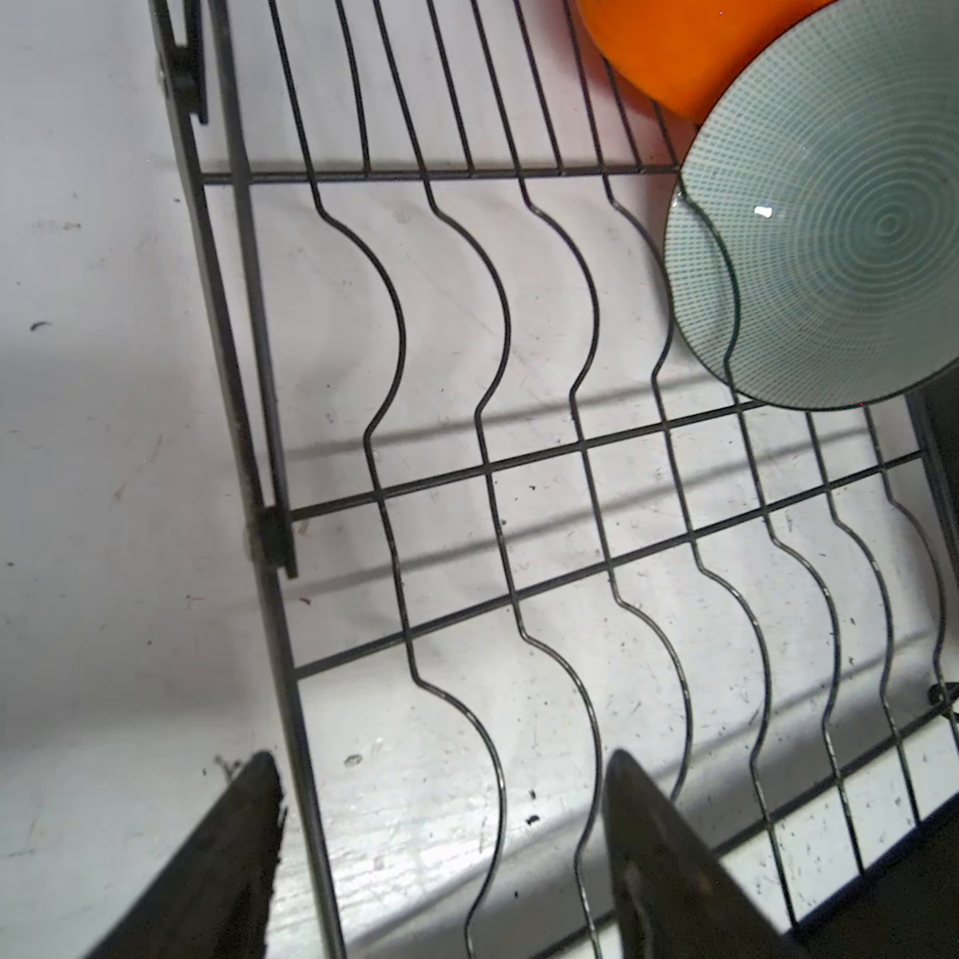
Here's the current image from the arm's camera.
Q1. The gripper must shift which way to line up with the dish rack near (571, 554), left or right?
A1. For the dish rack, it's right.

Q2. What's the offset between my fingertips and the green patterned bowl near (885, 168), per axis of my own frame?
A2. Head 143 millimeters right, 91 millimeters up and 127 millimeters forward.

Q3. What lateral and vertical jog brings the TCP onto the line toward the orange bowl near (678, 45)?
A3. The offset is 87 millimeters right and 127 millimeters up.

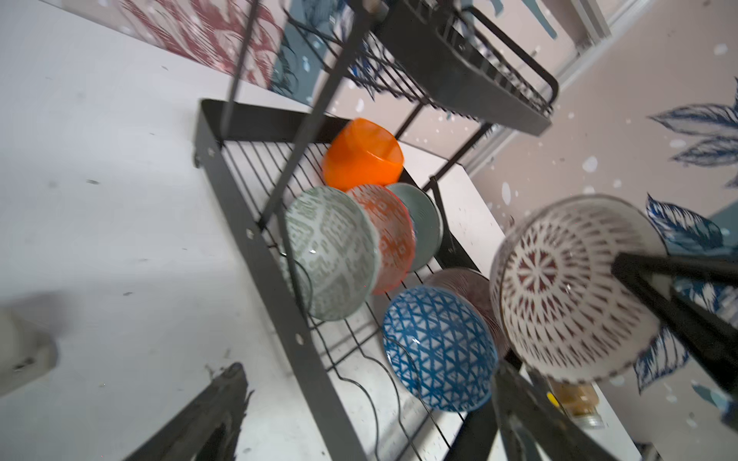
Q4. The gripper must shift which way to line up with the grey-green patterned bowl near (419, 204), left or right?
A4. For the grey-green patterned bowl near (419, 204), it's right.

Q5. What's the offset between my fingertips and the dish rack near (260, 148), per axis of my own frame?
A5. Head 145 millimeters left, 15 millimeters up and 307 millimeters forward.

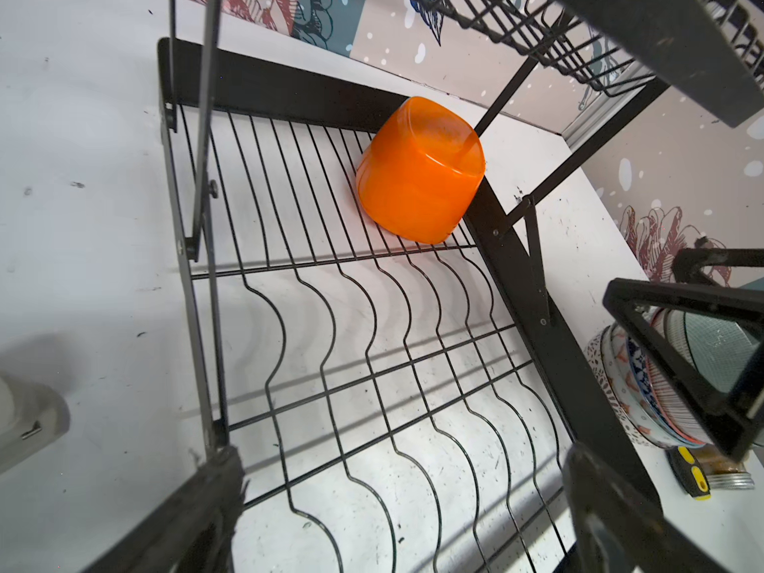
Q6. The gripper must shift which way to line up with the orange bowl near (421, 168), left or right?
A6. For the orange bowl, it's right.

